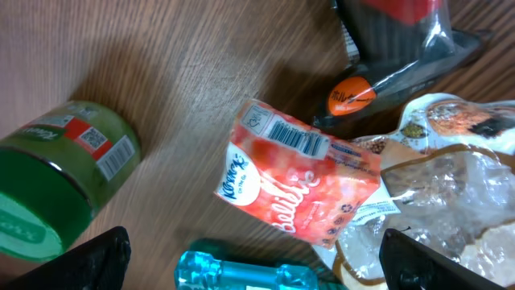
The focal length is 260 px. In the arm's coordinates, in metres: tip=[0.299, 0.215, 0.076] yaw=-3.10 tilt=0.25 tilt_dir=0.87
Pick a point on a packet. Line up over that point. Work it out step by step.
Packet: at (299, 180)
Spot straight below the gripper: (267, 181)
Gap right in the image ≈ 0.014 m
Gap up in the image ≈ 0.002 m
Image right, in the arm's axes = (cos(yaw), sin(yaw)) = (cos(-3.10), sin(-3.10)) = (-0.999, -0.042)
Image up, in the arm's axes = (-sin(yaw), cos(yaw)) = (0.042, -0.999)
Move = gap right · image right + gap up · image up = 0.014 · (-0.999, -0.042) + 0.002 · (0.042, -0.999) = (-0.014, -0.003) m
Goal = tip + move = (0.299, 0.215) + (-0.014, -0.003) = (0.285, 0.212) m
Length of the move = √((-0.014)² + (-0.003)²) = 0.014 m
Lined up before moving (within 0.02 m)? 0.014 < 0.02, so yes
